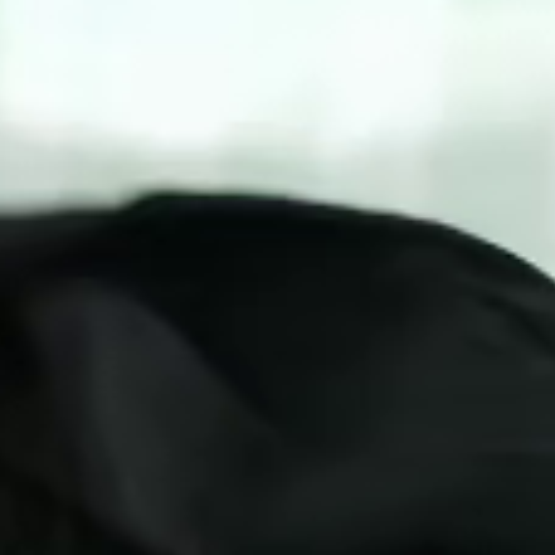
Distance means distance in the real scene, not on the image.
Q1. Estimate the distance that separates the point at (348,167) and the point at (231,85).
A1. 5.9 cm

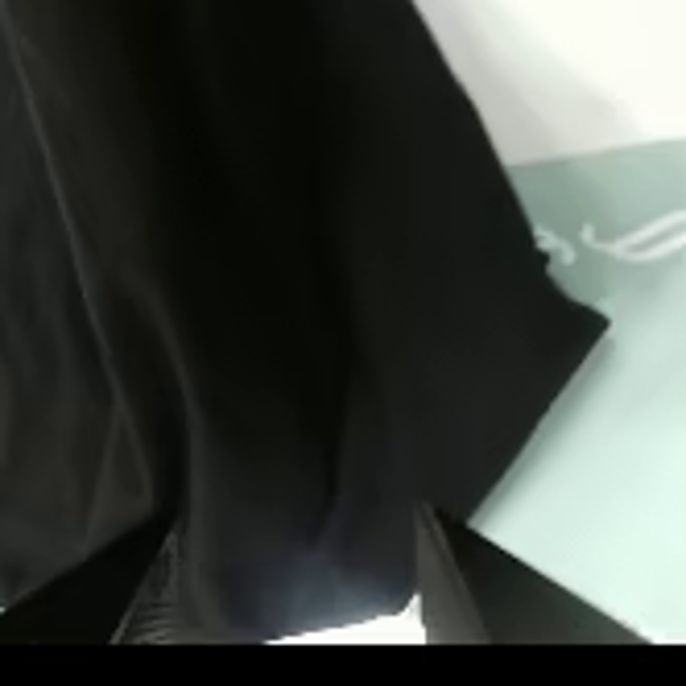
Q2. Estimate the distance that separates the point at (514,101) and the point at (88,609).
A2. 14.0 cm

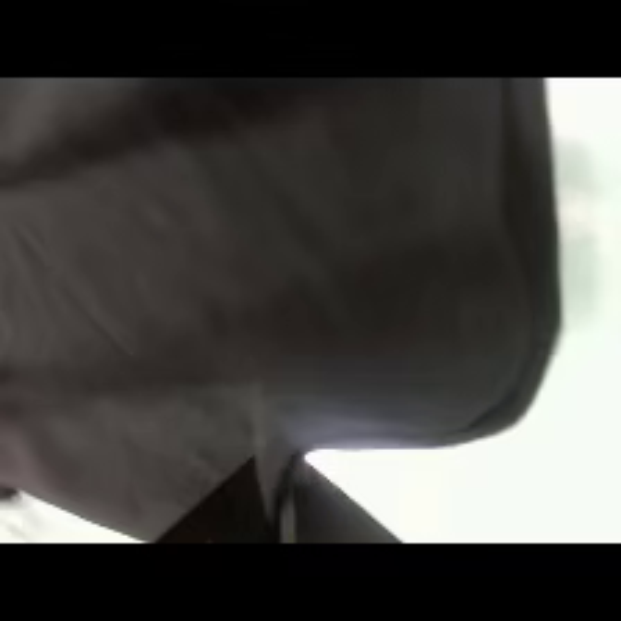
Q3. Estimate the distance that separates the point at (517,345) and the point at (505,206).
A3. 3.9 cm

